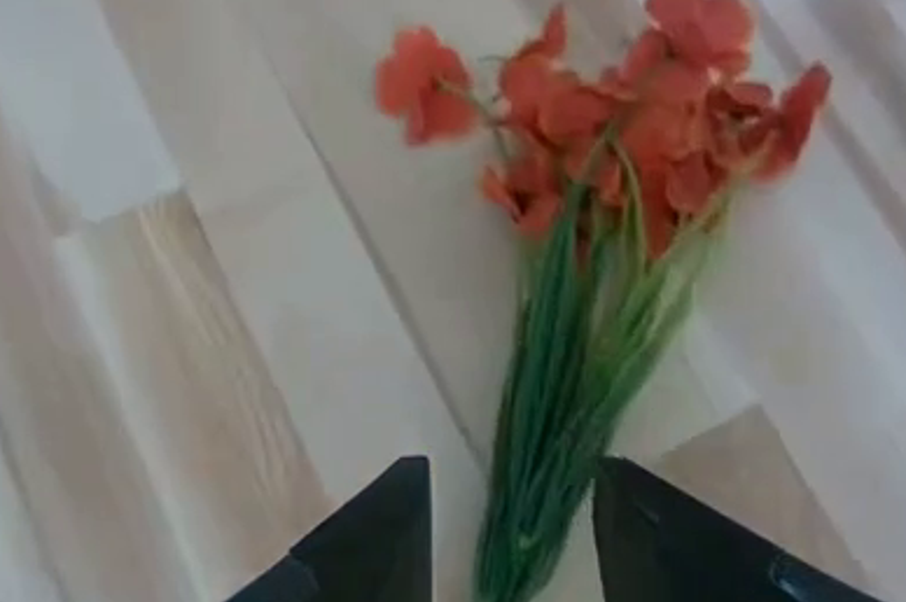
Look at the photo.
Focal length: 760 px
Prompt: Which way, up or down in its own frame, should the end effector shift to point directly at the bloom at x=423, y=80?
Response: Move up.

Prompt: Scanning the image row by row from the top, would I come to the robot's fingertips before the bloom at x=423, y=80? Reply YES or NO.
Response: NO.

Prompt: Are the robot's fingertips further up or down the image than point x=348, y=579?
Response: The robot's fingertips are further up in the image.

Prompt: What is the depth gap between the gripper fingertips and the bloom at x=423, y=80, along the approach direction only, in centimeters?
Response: The bloom at x=423, y=80 is 17.9 cm ahead.

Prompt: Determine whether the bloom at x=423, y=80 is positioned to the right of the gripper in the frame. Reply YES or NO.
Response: NO.

